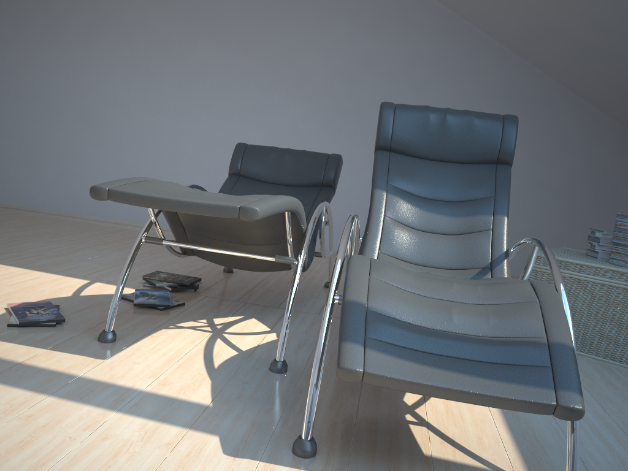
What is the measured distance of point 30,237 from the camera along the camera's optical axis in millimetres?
4437

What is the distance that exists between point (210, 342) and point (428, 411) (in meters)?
1.02

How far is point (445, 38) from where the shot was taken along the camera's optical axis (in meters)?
5.10

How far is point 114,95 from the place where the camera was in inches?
222

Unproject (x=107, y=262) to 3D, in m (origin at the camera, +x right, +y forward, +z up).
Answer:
(-1.48, 3.88, -0.19)

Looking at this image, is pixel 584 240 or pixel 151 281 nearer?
pixel 151 281

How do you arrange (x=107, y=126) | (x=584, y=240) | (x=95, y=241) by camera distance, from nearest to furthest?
(x=95, y=241)
(x=584, y=240)
(x=107, y=126)

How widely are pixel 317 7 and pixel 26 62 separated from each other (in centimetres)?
314

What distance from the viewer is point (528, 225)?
16.9 ft

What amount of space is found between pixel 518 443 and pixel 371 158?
12.3ft

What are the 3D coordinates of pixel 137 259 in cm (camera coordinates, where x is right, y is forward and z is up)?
(-133, 409, -18)

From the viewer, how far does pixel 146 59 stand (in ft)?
18.2

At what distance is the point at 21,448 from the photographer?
148 centimetres

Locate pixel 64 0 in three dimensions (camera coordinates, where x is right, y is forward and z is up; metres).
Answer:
(-2.58, 5.62, 2.42)

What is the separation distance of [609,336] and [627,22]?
6.18 feet

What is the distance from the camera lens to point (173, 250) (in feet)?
9.05

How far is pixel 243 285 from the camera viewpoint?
3677 millimetres

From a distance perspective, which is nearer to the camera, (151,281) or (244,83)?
(151,281)

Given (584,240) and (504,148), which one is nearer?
(504,148)

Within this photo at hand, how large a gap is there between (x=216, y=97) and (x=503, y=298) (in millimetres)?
4365

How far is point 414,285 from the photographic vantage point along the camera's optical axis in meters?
1.80

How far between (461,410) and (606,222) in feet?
12.4

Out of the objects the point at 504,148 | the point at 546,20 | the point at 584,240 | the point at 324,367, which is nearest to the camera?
the point at 324,367
